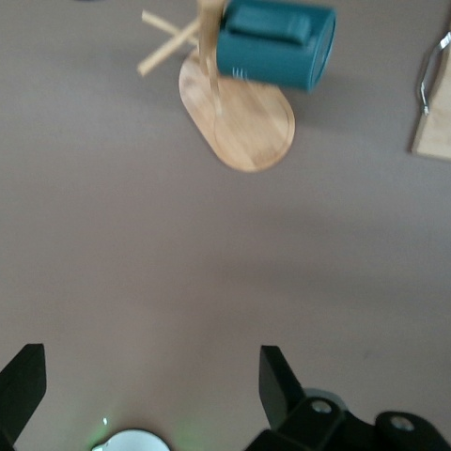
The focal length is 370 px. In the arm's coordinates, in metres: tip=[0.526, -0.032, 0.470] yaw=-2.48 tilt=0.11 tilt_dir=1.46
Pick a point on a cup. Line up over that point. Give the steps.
Cup: pixel (275, 44)
Spot straight below the gripper: (189, 219)
Gap right in the image ≈ 0.094 m
Gap up in the image ≈ 0.207 m
Image right, in the arm's axes = (cos(yaw), sin(yaw)) = (cos(-2.48), sin(-2.48)) = (-0.789, -0.614)
Image up, in the arm's axes = (-sin(yaw), cos(yaw)) = (0.614, -0.789)
Move = gap right × image right + gap up × image up = 0.094 × (-0.789, -0.614) + 0.207 × (0.614, -0.789) = (0.053, -0.221) m
New position = tip + move = (0.526, -0.032) + (0.053, -0.221) = (0.579, -0.253) m
Distance to move = √(0.053² + (-0.221)²) = 0.227 m
Already lined up (within 0.02 m)? 0.227 ≥ 0.02, so no
